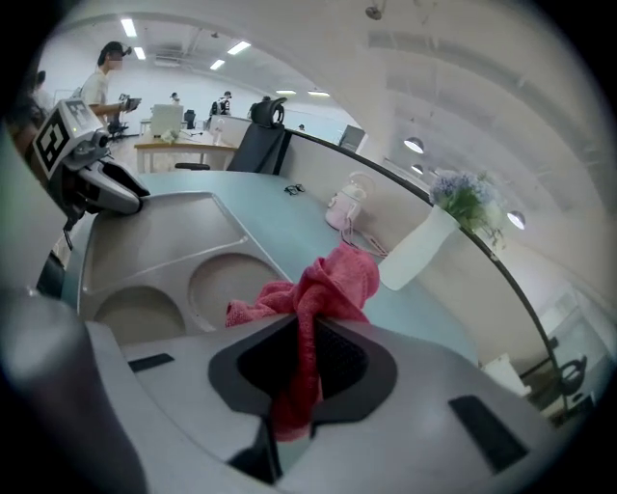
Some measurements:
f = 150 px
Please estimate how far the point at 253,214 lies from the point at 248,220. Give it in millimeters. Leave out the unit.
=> 32
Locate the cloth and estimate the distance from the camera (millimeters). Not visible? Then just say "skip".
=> 328,281, 103 mm
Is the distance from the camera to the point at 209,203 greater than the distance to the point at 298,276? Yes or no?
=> no
